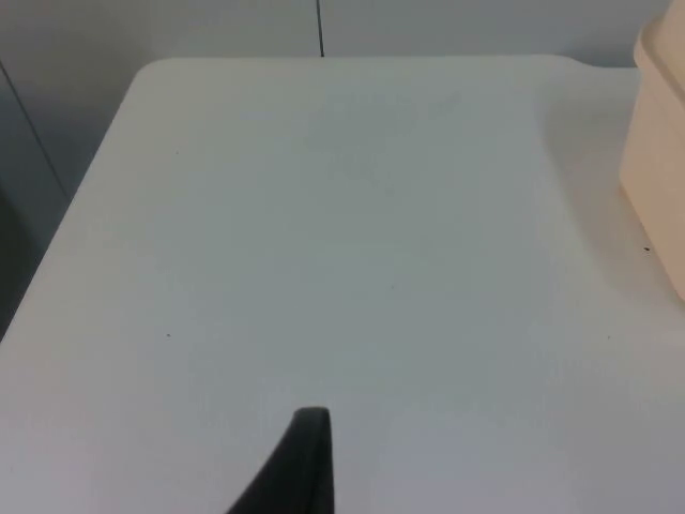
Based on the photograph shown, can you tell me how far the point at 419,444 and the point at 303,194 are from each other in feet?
0.889

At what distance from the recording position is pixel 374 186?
0.611 m

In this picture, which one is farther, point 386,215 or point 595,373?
point 386,215

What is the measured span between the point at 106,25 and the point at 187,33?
0.304ft

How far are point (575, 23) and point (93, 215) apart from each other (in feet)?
1.790

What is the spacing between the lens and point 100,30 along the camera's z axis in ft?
2.515

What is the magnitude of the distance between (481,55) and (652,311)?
39.2 cm

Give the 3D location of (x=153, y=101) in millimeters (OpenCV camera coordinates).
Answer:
(-212, -184, 725)

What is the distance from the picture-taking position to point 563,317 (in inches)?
19.60

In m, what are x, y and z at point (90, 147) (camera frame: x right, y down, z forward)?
(-0.349, -0.166, 0.902)

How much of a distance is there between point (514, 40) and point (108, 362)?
557 mm

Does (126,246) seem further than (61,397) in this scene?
Yes

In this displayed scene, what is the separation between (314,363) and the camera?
0.475m

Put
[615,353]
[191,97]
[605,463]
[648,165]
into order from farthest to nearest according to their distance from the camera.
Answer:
[191,97]
[648,165]
[615,353]
[605,463]

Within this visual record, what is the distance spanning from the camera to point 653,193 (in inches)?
20.84

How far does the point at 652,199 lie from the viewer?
53.3 cm

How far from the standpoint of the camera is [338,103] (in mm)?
710

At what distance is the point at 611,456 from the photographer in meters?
0.420

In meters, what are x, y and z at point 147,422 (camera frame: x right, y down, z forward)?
(-0.135, 0.104, 0.447)

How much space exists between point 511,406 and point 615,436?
0.221 ft

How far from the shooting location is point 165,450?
0.432m

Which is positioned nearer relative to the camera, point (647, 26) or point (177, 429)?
point (177, 429)

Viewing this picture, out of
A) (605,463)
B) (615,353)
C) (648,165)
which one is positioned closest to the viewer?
(605,463)
